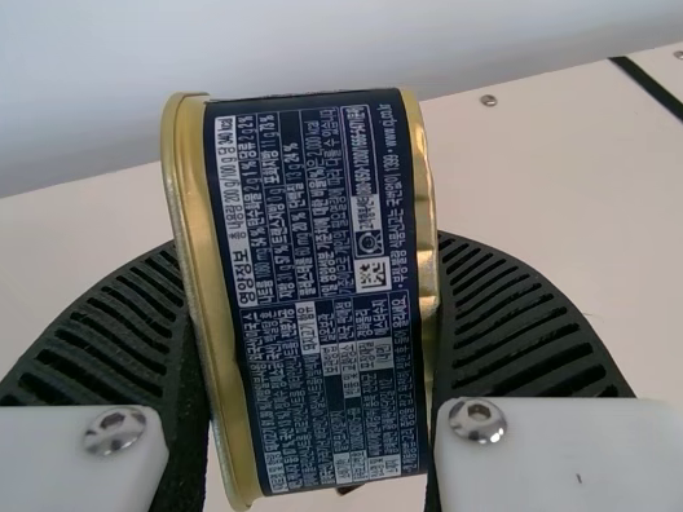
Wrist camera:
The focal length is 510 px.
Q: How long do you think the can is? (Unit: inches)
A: It's about 3.2 inches long.
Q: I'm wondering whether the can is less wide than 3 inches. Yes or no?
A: Yes.
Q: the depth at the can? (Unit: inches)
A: Roughly 3.7 inches.
